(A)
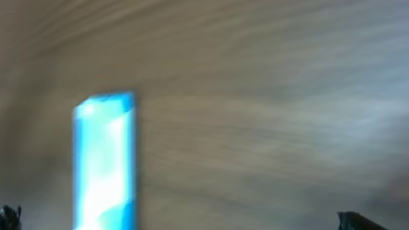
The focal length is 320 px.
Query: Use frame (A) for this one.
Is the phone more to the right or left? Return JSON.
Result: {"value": "left"}
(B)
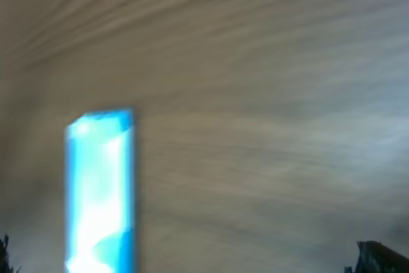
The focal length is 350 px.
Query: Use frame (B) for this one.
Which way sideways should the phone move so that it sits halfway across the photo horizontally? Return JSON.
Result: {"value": "right"}
